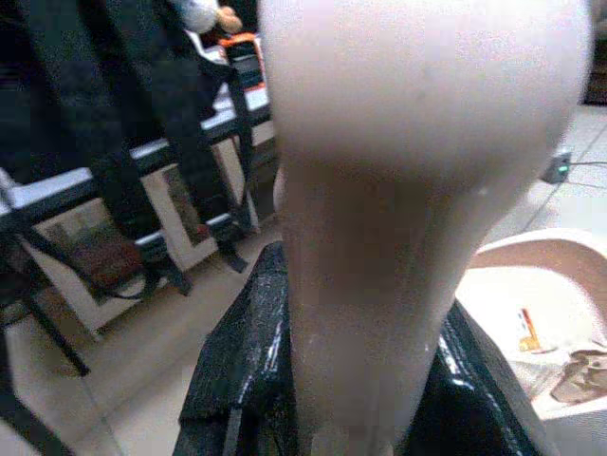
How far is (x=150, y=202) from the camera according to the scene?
1.263 feet

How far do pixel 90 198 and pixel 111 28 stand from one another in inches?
7.29

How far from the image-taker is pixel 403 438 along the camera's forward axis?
62 millimetres

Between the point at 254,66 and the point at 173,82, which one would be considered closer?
the point at 173,82

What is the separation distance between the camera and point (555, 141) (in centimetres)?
4.8

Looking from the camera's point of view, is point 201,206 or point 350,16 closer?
point 350,16

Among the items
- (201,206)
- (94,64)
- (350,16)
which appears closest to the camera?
(350,16)

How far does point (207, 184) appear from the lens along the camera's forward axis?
16.05 inches

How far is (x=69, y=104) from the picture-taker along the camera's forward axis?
322 mm

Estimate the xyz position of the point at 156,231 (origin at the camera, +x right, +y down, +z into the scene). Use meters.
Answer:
(-0.155, 0.004, 0.399)

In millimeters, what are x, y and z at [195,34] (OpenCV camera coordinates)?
(-152, -265, 529)

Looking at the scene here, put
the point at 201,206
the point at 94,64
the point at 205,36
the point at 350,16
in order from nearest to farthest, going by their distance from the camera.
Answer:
the point at 350,16 → the point at 94,64 → the point at 201,206 → the point at 205,36

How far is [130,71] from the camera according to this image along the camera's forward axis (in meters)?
0.352

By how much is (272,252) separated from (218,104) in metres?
0.496

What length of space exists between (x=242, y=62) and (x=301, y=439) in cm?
64.2

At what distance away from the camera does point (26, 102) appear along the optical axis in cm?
38.5

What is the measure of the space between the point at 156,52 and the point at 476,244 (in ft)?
1.251

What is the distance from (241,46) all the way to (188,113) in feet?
0.951

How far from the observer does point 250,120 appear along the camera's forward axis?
1.711 feet

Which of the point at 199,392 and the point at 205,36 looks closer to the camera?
the point at 199,392

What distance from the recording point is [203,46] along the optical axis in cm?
57.8

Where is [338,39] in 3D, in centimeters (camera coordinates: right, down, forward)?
(0.4, -2.1, 4.3)

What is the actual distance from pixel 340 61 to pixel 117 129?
1.164 ft
